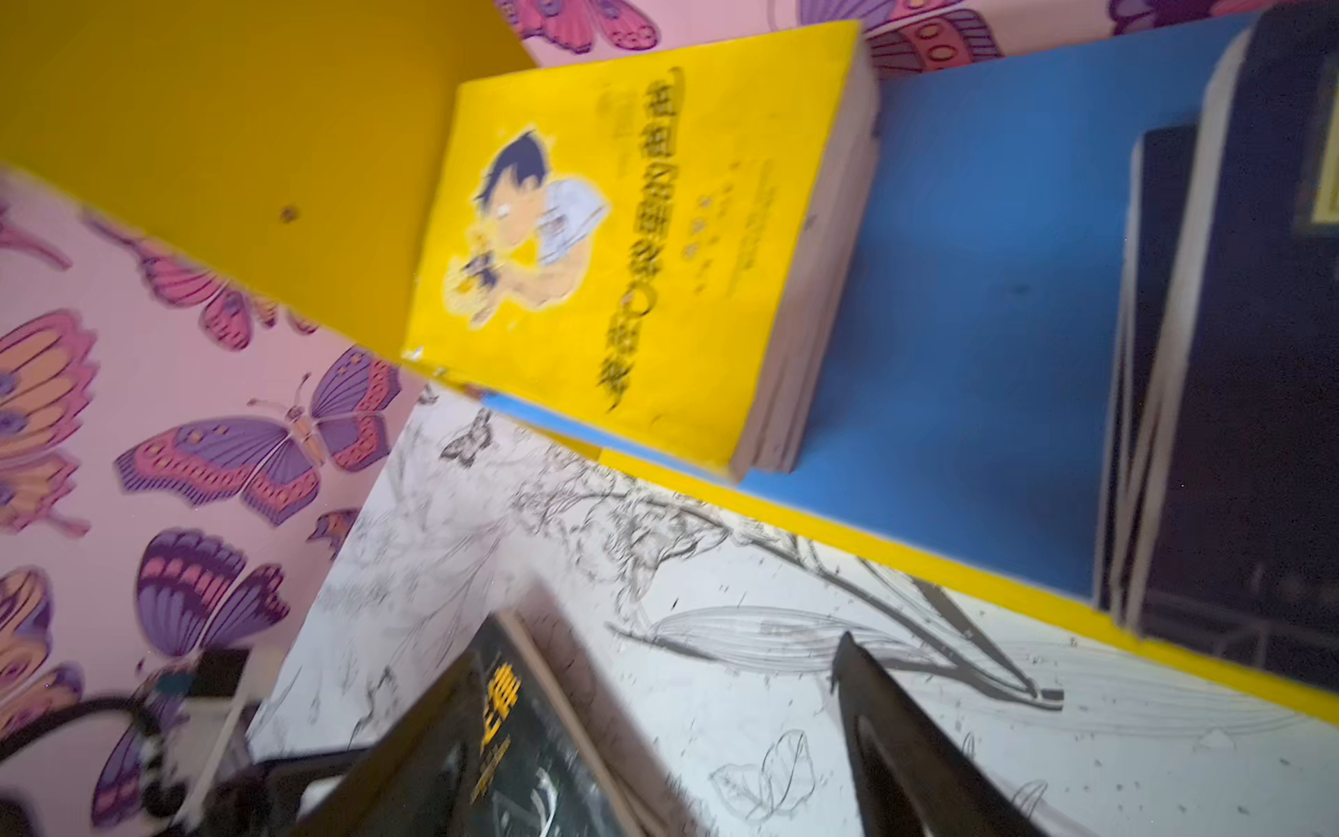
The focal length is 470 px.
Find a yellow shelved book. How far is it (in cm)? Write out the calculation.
Location: (653, 190)
Opposite edges: (599, 430), (683, 49)
Apparent size = √((683 − 599)² + (430 − 49)²) = 390 px
Actual size ≈ 14.6 cm
Depth = focal length × actual size / apparent size = 470 × 14.6 / 390 = 17.6 cm
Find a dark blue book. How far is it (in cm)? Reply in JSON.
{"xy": [1215, 448], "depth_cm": 10.5}
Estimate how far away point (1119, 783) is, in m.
0.21
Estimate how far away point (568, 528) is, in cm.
41.9
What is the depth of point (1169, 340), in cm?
11.7
